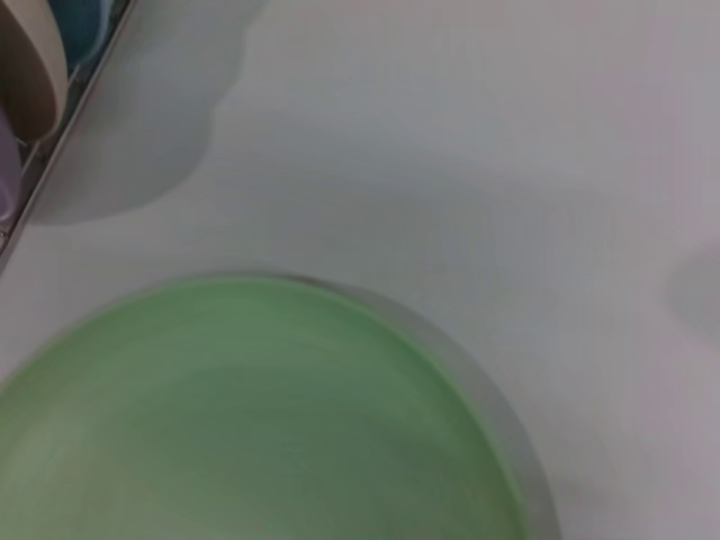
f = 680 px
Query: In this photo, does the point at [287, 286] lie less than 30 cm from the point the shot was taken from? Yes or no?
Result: yes
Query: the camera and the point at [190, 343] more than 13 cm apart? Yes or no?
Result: yes
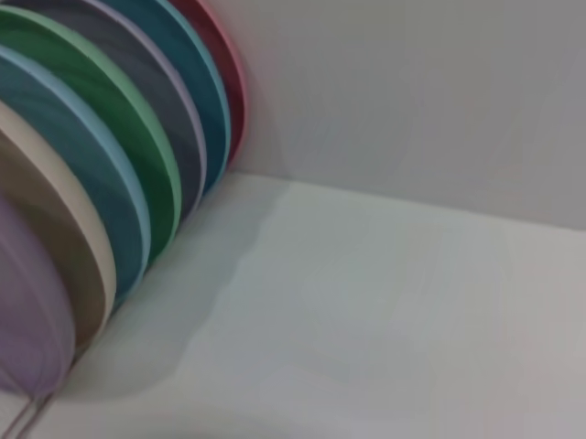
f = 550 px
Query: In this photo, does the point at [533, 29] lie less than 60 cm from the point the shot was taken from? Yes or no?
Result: yes
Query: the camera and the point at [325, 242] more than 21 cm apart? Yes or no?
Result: yes
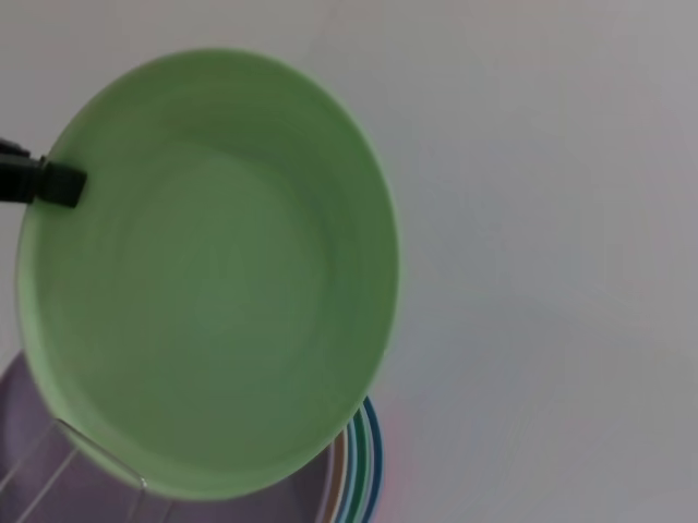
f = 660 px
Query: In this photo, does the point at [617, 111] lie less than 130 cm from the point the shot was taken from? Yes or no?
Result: yes
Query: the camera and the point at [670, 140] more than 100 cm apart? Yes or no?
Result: no
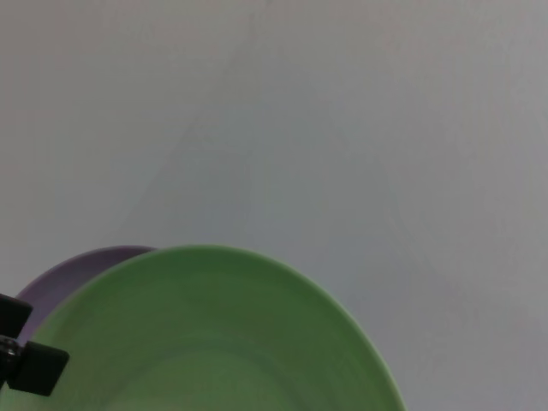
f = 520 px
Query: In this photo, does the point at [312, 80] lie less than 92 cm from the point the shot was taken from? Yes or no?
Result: yes
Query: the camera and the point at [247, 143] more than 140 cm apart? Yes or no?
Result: no
